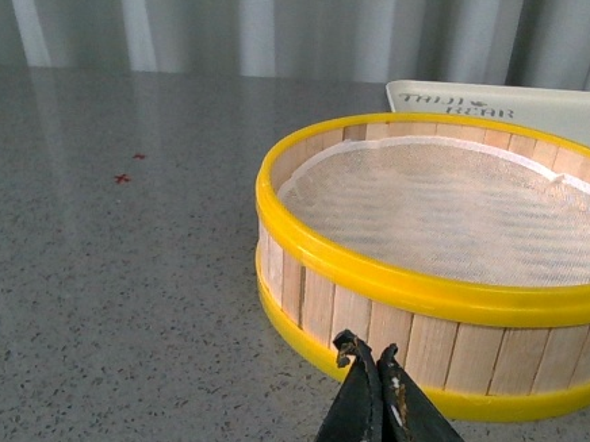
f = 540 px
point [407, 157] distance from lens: 388 mm
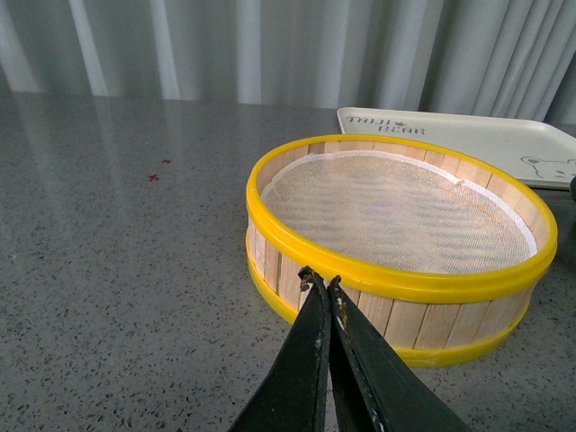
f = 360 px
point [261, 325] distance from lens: 233 mm
